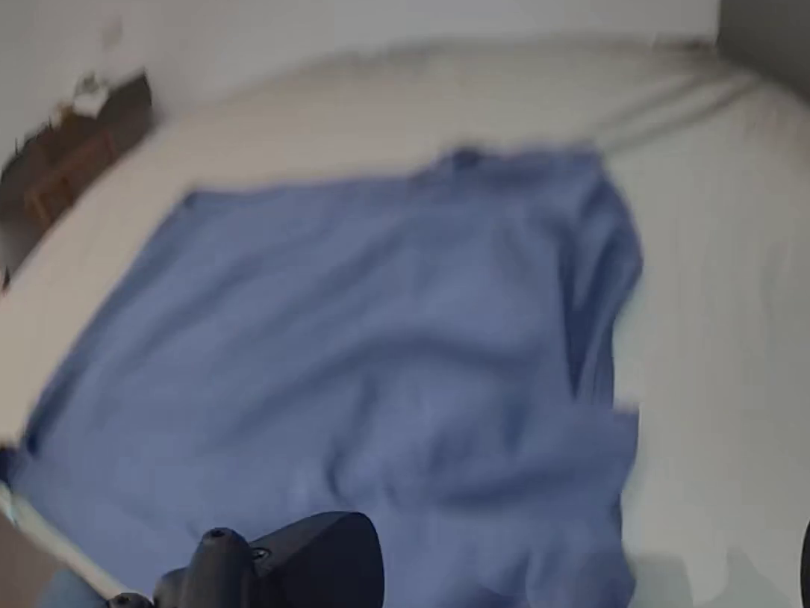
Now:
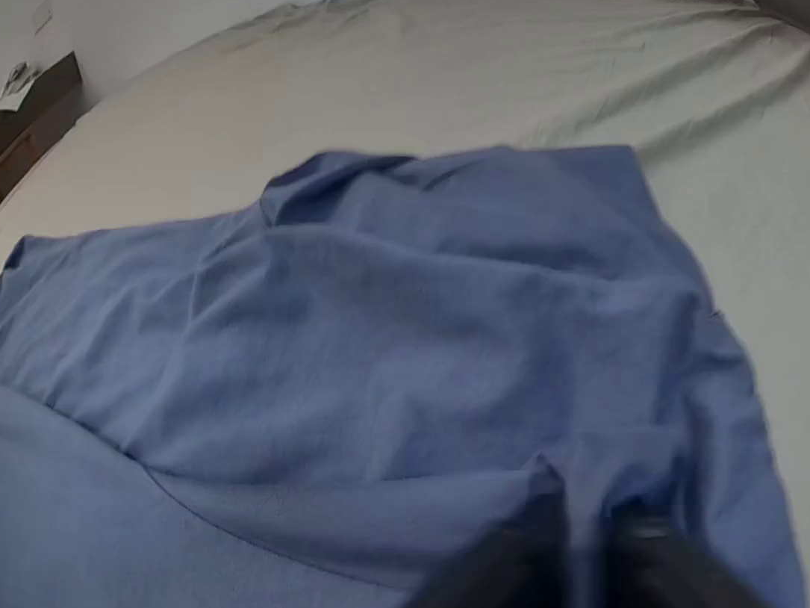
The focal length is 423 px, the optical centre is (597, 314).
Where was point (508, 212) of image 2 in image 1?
[544, 155]
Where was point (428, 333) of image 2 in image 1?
[518, 186]
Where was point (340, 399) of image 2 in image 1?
[485, 203]
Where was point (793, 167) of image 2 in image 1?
[686, 148]
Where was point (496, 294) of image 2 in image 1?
[541, 175]
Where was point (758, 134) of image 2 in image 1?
[672, 135]
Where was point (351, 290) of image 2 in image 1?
[486, 176]
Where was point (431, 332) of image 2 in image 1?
[519, 186]
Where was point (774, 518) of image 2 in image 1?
[633, 231]
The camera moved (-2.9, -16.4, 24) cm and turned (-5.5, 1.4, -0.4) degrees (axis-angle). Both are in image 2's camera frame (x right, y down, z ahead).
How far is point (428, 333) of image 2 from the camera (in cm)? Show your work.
Same point in image 1: (518, 186)
Lens distortion: too large to triangulate
Estimated depth: about 13.0 cm
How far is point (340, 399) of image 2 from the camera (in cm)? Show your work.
Same point in image 1: (485, 203)
Lens distortion: too large to triangulate
Estimated depth: about 11.6 cm
